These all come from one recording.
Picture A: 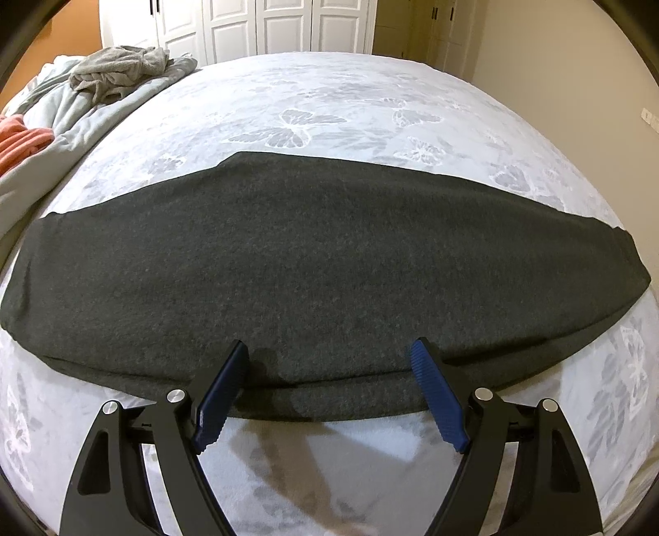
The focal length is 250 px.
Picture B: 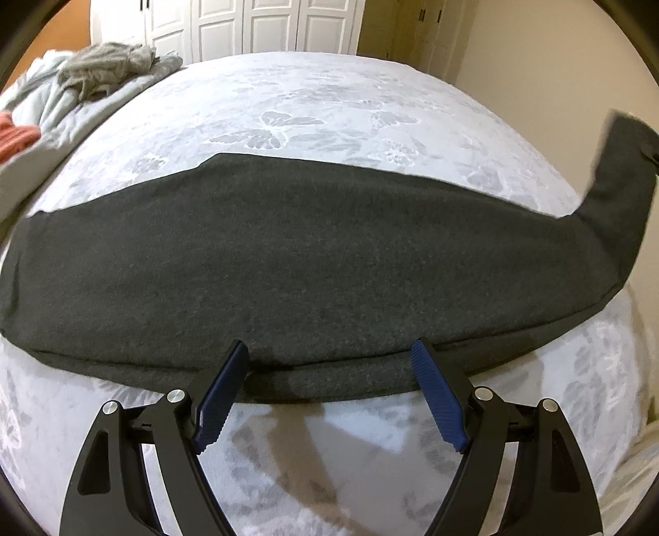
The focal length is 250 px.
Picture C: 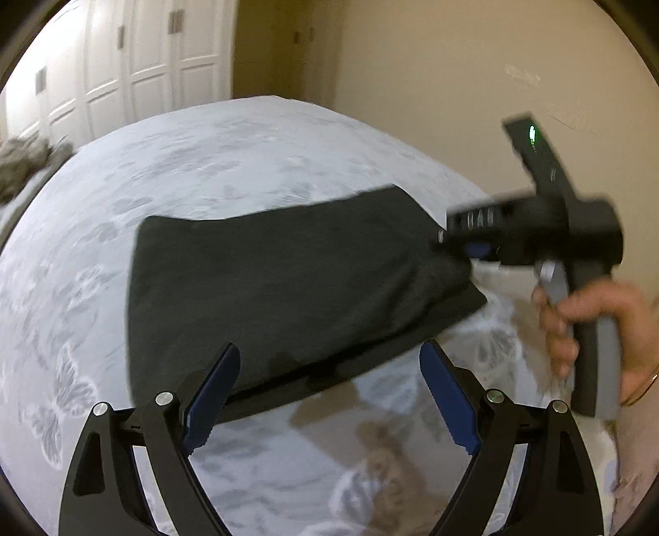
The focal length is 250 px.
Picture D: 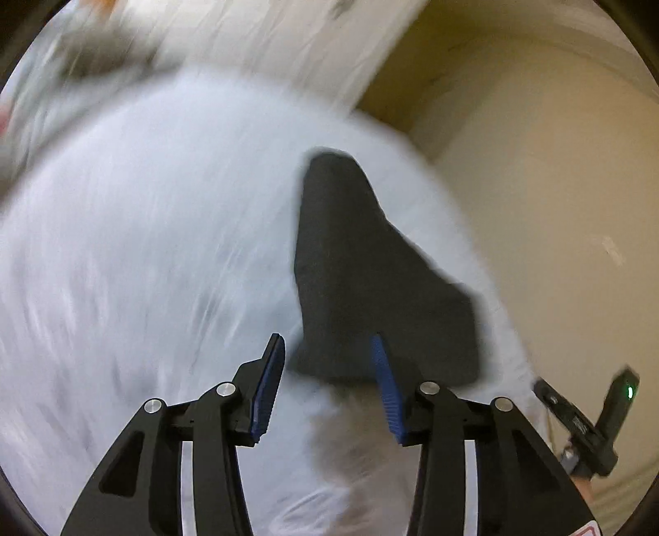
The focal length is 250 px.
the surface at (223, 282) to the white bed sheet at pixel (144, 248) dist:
0.130 m
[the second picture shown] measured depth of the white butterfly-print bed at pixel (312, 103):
0.388 m
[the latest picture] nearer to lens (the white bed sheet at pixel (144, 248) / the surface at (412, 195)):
the white bed sheet at pixel (144, 248)
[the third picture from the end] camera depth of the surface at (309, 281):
0.158 m
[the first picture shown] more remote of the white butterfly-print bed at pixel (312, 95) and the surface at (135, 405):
the white butterfly-print bed at pixel (312, 95)
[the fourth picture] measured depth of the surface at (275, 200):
0.499 m
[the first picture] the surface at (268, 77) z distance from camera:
0.534 m
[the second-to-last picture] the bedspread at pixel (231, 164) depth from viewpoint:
0.449 m
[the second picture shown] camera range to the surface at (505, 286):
0.169 m
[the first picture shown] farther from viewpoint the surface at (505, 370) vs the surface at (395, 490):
the surface at (505, 370)
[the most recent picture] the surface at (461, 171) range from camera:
2.141 m
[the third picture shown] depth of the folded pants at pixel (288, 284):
0.214 m
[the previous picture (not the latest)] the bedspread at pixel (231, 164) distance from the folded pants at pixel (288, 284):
0.368 m
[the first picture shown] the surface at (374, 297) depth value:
0.144 m
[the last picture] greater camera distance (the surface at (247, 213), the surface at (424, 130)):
the surface at (424, 130)
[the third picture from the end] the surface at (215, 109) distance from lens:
0.369 m
